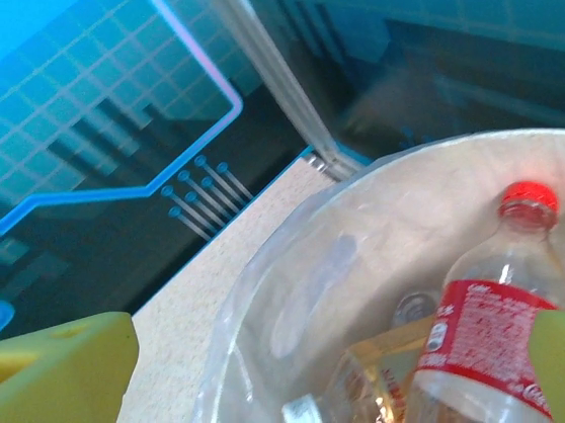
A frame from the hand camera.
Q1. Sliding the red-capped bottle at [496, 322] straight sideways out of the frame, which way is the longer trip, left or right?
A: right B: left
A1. B

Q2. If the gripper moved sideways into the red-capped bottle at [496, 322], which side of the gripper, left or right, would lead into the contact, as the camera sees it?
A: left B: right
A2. B

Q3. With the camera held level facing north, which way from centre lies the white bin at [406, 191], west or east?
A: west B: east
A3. B

